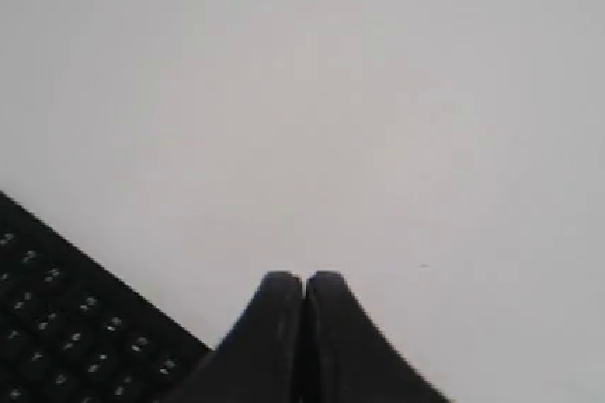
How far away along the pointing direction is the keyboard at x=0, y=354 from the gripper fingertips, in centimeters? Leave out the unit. 20.5
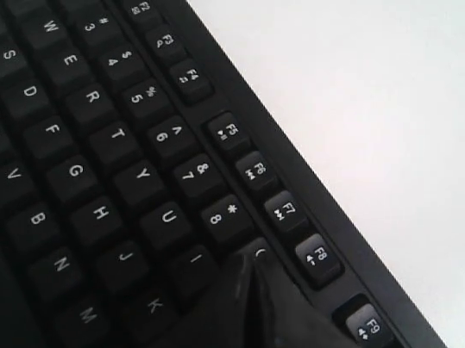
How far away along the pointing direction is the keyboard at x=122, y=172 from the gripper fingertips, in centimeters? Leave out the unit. 4.8
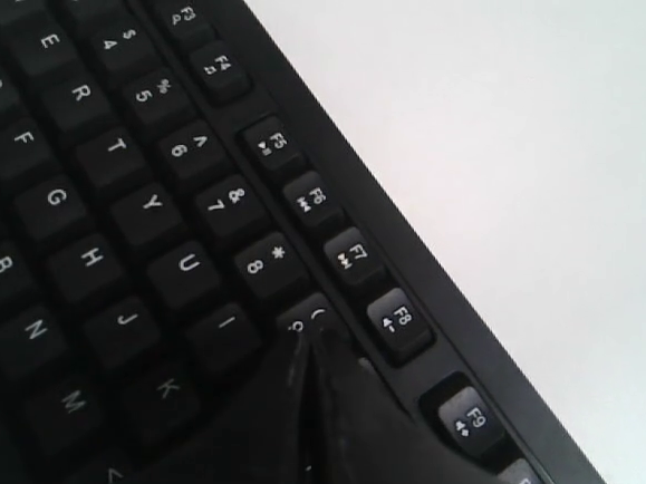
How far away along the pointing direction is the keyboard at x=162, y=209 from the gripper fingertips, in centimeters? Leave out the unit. 3.7
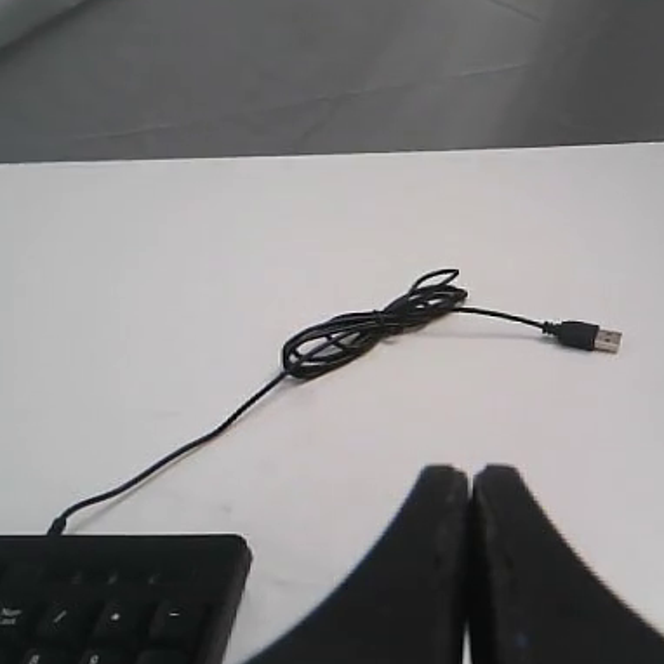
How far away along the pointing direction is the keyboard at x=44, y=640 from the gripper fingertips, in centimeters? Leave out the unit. 12.5
